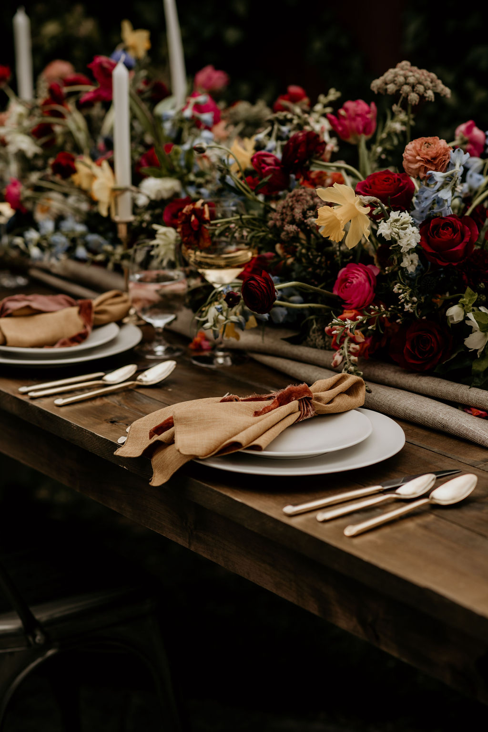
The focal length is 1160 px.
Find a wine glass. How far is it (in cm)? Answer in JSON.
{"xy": [220, 267], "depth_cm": 172.8}
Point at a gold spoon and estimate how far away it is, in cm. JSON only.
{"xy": [436, 496], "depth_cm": 126.7}
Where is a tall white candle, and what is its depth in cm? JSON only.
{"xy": [122, 141], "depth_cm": 196.5}
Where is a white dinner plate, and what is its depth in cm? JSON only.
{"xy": [326, 462], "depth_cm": 132.7}
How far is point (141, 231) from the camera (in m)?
2.166
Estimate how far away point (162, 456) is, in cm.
134.1
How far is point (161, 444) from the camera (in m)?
1.363
